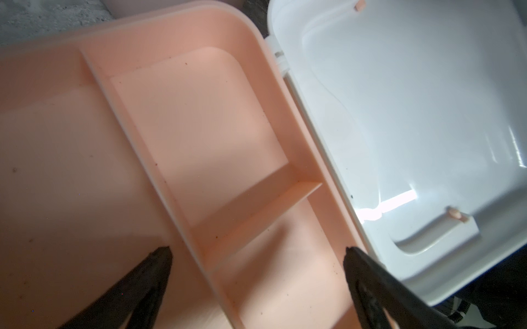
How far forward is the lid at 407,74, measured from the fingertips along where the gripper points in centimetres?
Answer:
7.9 centimeters.
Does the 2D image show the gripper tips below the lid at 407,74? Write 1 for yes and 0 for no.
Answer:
1.
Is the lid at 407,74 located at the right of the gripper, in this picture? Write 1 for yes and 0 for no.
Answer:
1
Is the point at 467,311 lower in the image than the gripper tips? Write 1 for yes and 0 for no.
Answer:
1.
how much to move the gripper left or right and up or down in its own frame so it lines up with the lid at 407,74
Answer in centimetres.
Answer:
Right: 10.5 centimeters, up: 7.8 centimeters.
